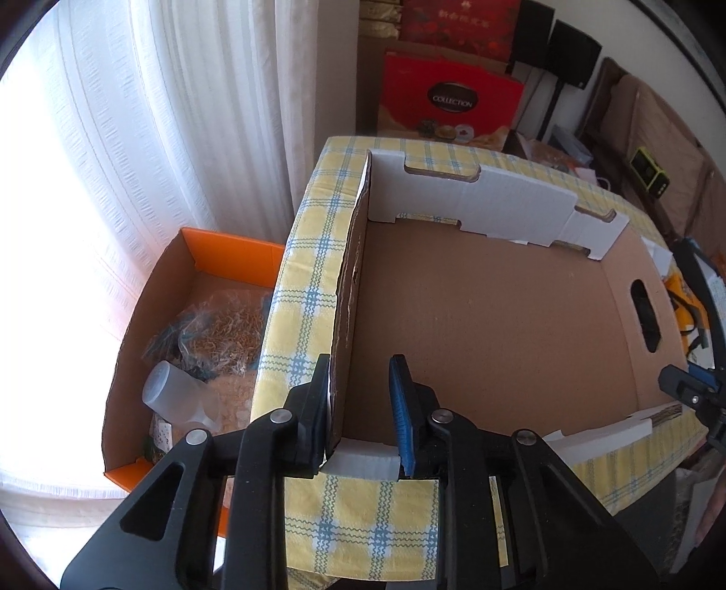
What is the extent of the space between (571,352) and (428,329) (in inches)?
4.54

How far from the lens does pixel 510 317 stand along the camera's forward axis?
0.175 m

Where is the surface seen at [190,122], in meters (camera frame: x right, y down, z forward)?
(-0.190, -0.194, 0.227)

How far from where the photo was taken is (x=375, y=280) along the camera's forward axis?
7.36 inches

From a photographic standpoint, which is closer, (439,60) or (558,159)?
(439,60)

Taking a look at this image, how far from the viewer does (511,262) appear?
20.0 centimetres

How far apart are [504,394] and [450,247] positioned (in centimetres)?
11.3

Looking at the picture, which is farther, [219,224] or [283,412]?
[219,224]

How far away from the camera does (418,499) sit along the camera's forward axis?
0.122 m

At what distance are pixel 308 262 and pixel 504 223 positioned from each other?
0.514 feet

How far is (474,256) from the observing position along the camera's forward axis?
20.1 cm

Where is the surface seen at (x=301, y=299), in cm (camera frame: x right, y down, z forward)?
(-4.0, 0.2, 18.6)

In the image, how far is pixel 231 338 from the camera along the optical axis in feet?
0.971

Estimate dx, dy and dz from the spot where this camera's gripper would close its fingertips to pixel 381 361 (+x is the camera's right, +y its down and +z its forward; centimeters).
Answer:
(1.2, 0.3, 2.8)

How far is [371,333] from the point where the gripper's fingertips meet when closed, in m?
0.039

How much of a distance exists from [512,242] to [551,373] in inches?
4.47

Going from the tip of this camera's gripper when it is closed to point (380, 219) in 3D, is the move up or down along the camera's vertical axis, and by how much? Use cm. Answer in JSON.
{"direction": "up", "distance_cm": 9.3}

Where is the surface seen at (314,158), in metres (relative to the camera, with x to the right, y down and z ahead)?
(-0.061, -0.181, 0.336)

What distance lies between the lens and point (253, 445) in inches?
2.55

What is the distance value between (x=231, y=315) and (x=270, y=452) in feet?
0.918

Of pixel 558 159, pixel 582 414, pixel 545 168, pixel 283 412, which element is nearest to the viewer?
pixel 283 412

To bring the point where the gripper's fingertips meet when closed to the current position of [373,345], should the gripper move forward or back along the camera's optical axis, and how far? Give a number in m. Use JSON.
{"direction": "forward", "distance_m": 0.033}

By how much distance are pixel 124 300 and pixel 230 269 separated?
0.147m

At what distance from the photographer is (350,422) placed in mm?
139

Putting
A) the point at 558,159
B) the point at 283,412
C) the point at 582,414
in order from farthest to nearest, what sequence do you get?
the point at 558,159 > the point at 582,414 > the point at 283,412

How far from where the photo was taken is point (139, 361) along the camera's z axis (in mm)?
232

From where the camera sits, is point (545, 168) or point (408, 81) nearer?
point (545, 168)
